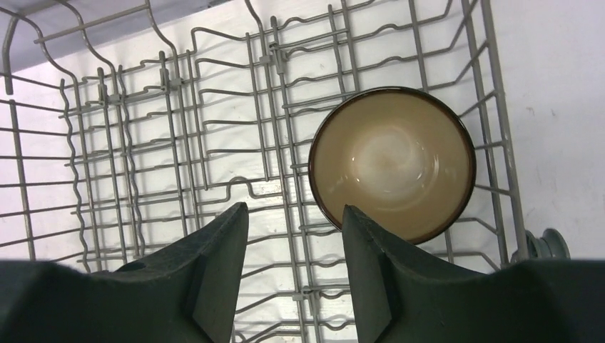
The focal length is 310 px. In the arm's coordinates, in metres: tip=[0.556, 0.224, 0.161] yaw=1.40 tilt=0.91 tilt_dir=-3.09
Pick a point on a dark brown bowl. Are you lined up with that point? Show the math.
Dark brown bowl: pixel (394, 162)
Going straight down, the gripper lands at: (328, 196)
Error right in the picture ≈ 0.048 m
Error up in the picture ≈ 0.026 m
Picture right, in the arm's axes = (cos(yaw), sin(yaw)) = (cos(1.40), sin(1.40)) = (0.170, 0.985)
Picture up, in the arm's axes = (-sin(yaw), cos(yaw)) = (-0.985, 0.170)
Move = error right × picture right + error up × picture up = 0.048 × (0.170, 0.985) + 0.026 × (-0.985, 0.170) = (-0.017, 0.052) m
Goal = tip + move = (0.556, 0.224) + (-0.017, 0.052) = (0.539, 0.276) m
Distance to move = √((-0.017)² + 0.052²) = 0.055 m
Lined up (within 0.02 m)? 0.055 ≥ 0.02, so no
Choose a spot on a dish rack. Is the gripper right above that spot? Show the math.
Dish rack: pixel (185, 128)
Going straight down, the gripper lands at: (328, 196)
Error right in the picture ≈ -0.167 m
Error up in the picture ≈ 0.066 m
Picture right, in the arm's axes = (cos(yaw), sin(yaw)) = (cos(1.40), sin(1.40)) = (0.170, 0.985)
Picture up, in the arm's axes = (-sin(yaw), cos(yaw)) = (-0.985, 0.170)
Move = error right × picture right + error up × picture up = -0.167 × (0.170, 0.985) + 0.066 × (-0.985, 0.170) = (-0.093, -0.153) m
Goal = tip + move = (0.556, 0.224) + (-0.093, -0.153) = (0.463, 0.071) m
Distance to move = √((-0.093)² + (-0.153)²) = 0.179 m
Lined up (within 0.02 m)? 0.179 ≥ 0.02, so no
